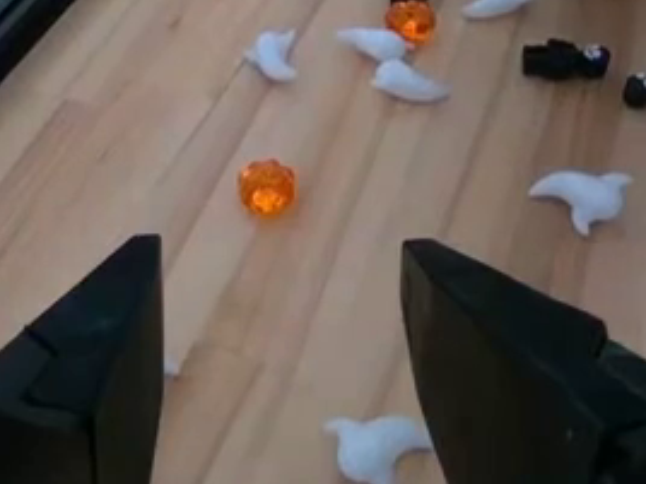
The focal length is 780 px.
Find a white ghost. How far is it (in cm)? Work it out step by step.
Location: (377, 439)
Opposite edges: (344, 474), (393, 418)
Apparent size = √((393 − 344)² + (474 − 418)²) = 74 px
True size ≈ 2.2 cm
Depth = focal length × true size ÷ apparent size = 780 × 2.2 ÷ 74 = 23.2 cm
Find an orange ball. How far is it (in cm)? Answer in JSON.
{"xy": [266, 181], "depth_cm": 30.5}
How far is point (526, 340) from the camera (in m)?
0.077
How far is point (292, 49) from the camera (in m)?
0.371
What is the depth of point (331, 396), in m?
0.253
